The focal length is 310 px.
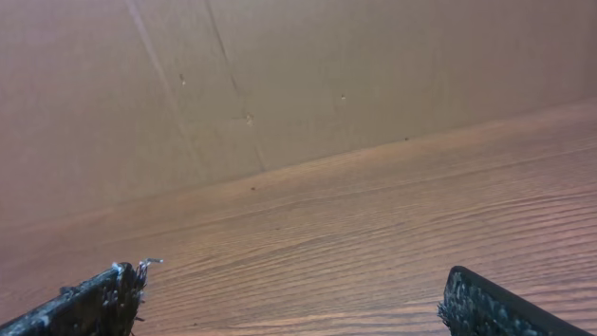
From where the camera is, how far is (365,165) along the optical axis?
1.813ft

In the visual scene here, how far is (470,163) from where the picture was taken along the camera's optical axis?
466mm

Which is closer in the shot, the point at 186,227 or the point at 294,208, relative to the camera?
the point at 294,208

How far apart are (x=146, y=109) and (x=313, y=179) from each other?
372 mm

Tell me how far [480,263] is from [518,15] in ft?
1.443

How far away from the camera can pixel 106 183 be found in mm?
708

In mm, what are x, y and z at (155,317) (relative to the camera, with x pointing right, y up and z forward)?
(-169, -177, 361)

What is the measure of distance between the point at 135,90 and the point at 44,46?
185 millimetres

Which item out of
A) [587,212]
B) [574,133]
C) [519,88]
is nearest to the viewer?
[587,212]

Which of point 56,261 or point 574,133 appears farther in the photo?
point 56,261

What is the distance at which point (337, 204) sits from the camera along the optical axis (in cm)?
46.8

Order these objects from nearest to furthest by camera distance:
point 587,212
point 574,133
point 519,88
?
point 587,212 < point 574,133 < point 519,88

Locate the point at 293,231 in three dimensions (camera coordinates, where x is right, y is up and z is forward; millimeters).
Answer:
(-7, -90, 439)

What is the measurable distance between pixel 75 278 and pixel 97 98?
35.2cm

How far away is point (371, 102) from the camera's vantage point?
0.583m

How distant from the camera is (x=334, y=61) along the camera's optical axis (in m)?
0.558

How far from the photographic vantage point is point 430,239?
350 mm

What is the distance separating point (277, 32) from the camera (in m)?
0.546

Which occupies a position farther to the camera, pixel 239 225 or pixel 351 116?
pixel 351 116

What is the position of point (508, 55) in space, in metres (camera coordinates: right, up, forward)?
(0.364, 0.195, 0.530)

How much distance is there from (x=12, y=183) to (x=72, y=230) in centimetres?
22.3

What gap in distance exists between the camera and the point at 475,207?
376 millimetres

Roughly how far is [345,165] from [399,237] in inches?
9.02
